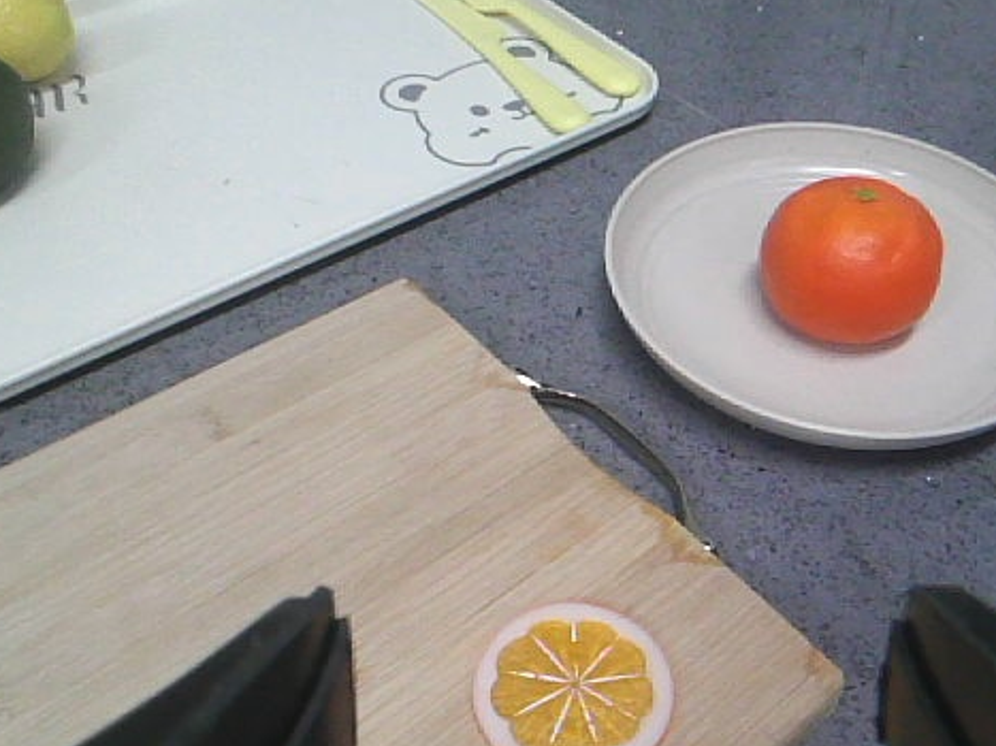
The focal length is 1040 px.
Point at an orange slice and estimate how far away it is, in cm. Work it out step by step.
Pixel: (572, 693)
Edge pixels: (474, 692), (672, 692)
Apparent span = 672 - 474 = 198 px
Physical span ≈ 5.8 cm
Distance = focal length · physical span / apparent span = 1040 · 5.8 / 198 = 30.5 cm
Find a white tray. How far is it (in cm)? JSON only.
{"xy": [261, 109], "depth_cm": 53.3}
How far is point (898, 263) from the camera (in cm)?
40.2
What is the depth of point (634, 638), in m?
0.321
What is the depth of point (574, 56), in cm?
57.3
